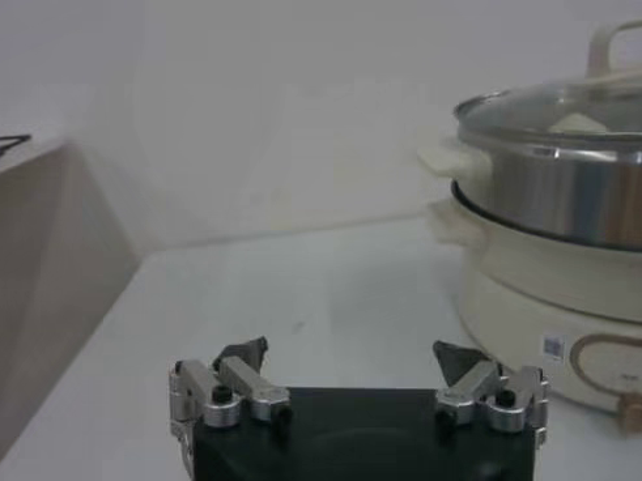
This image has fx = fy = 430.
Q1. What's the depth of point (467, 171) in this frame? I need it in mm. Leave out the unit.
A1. 330

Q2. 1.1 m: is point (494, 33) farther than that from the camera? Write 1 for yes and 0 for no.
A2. 0

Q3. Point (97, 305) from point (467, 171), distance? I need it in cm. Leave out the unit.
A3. 70.9

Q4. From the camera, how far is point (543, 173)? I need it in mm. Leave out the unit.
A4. 285

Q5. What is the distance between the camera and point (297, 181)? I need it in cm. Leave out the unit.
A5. 70.3

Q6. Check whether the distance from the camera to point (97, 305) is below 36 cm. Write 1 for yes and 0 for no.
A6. 0

